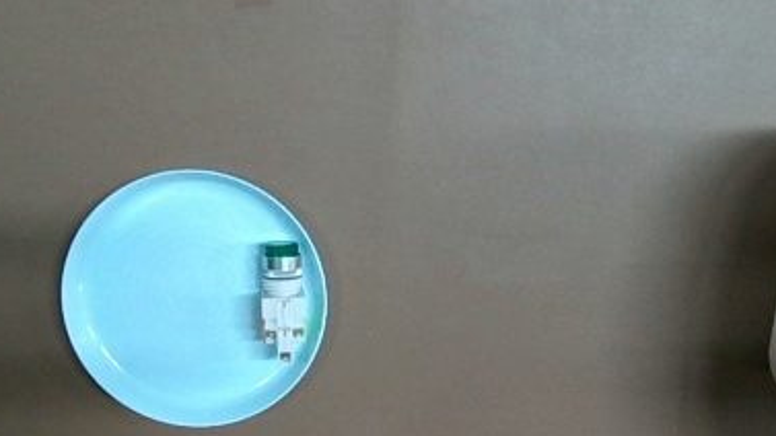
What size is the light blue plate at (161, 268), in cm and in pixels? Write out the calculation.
Physical size ≈ 18.5 cm
Edges: (62, 299), (326, 299)
Size in pixels = 326 - 62 = 264 px
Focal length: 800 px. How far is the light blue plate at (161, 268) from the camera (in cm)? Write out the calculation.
Depth = focal length · physical size / size in pixels = 800 · 18.5 / 264 = 56.1 cm
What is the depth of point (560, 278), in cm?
57.4
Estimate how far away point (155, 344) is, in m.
0.579
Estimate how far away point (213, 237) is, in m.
0.560
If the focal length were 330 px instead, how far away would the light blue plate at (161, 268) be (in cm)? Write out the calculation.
Depth = focal length · physical size / size in pixels = 330 · 18.5 / 264 = 23.1 cm
